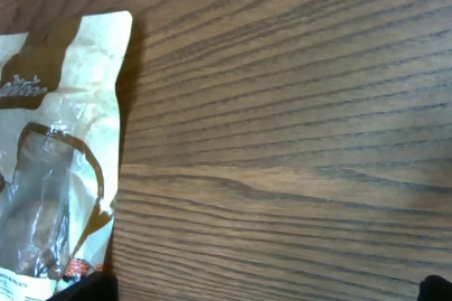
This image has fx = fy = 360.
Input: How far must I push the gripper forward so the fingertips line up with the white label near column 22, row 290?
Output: 8.5 centimeters.
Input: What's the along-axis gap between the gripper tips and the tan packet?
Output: 11.0 centimeters.
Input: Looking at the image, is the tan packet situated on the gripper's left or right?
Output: Left.
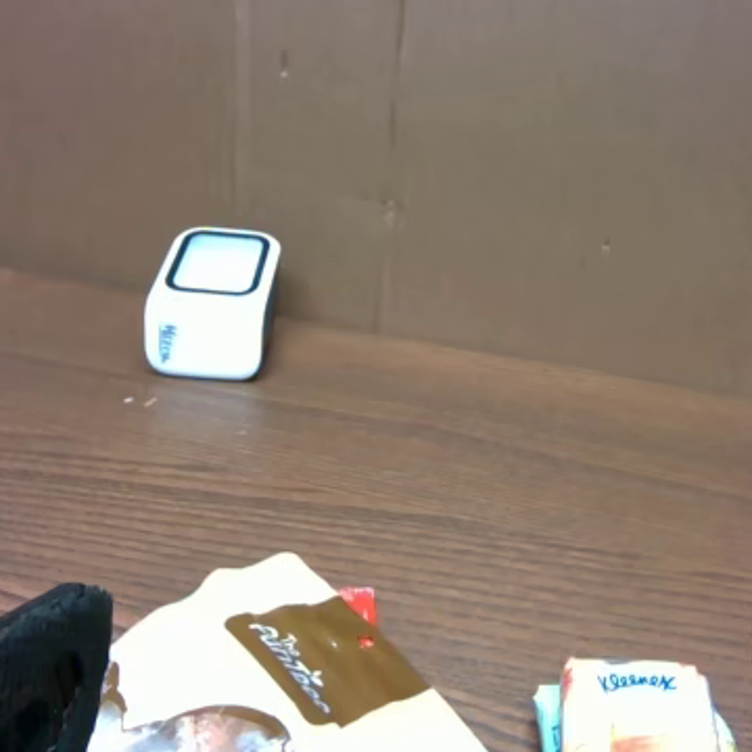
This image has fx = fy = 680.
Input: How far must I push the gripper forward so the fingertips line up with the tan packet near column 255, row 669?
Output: 12.1 centimeters.
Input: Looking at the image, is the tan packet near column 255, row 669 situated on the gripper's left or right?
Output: Left.
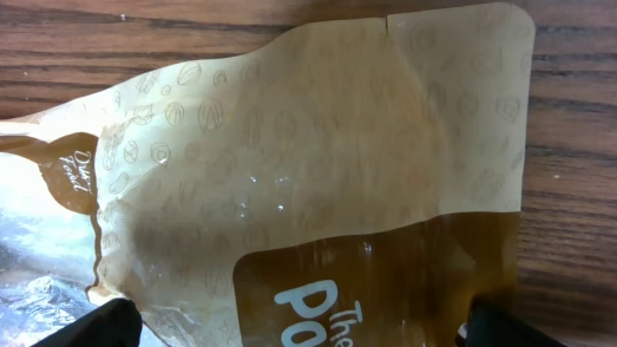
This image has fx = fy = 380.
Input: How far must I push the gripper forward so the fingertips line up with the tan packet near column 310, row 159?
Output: 1.0 centimeters.
